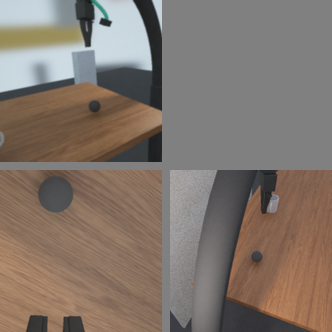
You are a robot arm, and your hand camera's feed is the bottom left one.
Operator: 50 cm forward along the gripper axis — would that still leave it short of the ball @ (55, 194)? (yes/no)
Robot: No
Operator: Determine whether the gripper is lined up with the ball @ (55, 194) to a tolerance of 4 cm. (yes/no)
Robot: Yes
